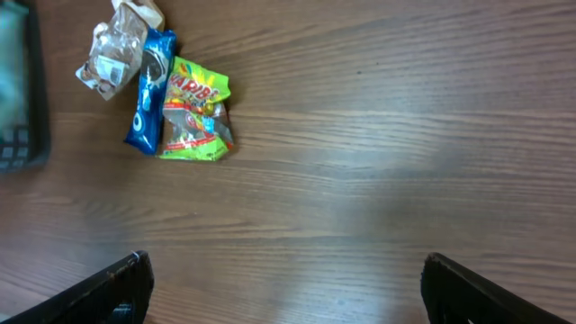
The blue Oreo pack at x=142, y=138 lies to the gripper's left.
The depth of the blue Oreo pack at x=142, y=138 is 0.453m.
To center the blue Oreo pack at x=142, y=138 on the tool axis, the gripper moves 0.225m to the left and 0.085m down.
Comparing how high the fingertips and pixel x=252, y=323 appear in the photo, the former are higher.
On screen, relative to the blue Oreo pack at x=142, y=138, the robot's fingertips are lower.
